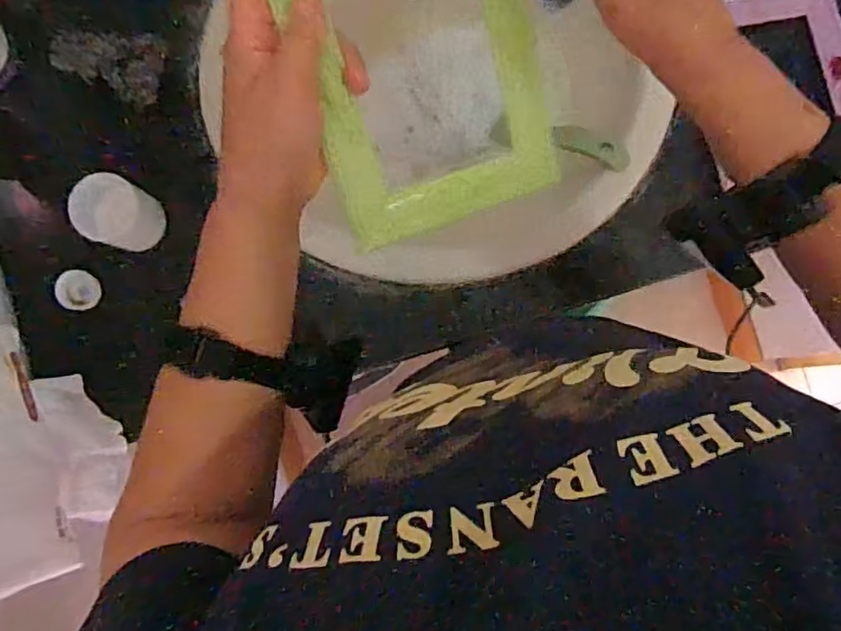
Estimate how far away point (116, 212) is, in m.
0.57
